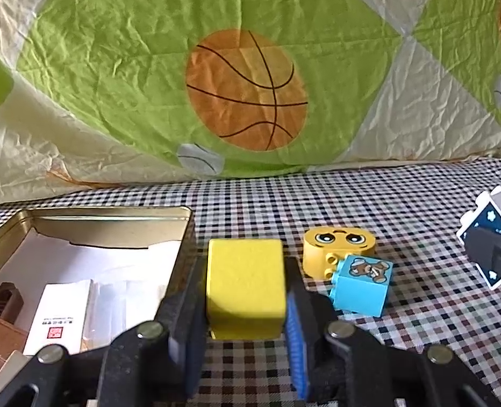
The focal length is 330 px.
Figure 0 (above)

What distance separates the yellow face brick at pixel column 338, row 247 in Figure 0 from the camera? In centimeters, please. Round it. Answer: 26 cm, roughly.
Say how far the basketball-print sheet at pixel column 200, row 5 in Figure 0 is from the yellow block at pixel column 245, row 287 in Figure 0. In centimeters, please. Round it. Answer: They're about 36 cm apart.
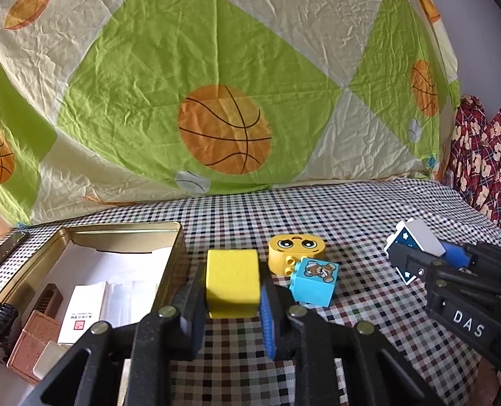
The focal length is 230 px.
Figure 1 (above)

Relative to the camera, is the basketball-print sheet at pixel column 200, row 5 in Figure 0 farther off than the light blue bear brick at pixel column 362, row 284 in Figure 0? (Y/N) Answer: Y
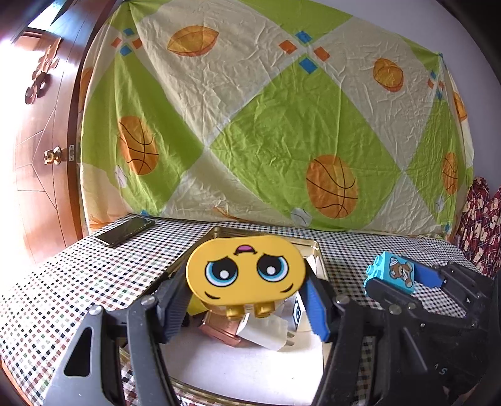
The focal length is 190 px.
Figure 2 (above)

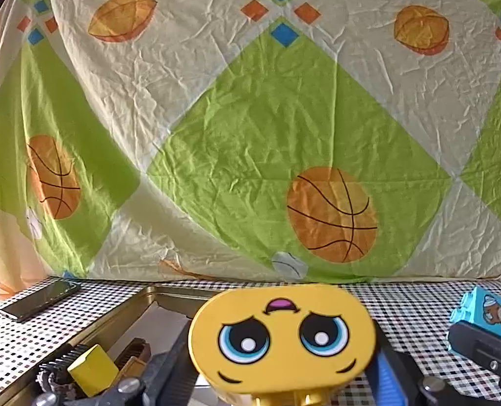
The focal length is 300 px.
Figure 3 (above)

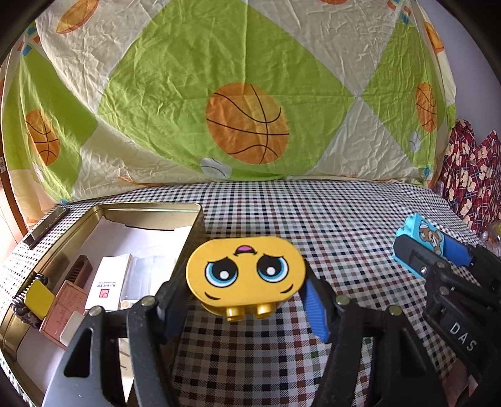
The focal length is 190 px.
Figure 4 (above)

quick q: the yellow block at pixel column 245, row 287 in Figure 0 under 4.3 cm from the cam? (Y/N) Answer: N
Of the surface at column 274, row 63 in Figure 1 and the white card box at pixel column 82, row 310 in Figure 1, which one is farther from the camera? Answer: The surface at column 274, row 63 in Figure 1, by depth.
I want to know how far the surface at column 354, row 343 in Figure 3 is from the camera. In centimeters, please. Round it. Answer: Maybe 8 cm.
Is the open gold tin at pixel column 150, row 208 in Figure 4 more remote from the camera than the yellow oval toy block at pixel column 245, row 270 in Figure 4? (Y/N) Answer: Y
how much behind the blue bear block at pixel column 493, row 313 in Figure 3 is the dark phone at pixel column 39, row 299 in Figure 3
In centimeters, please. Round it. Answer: by 28 cm
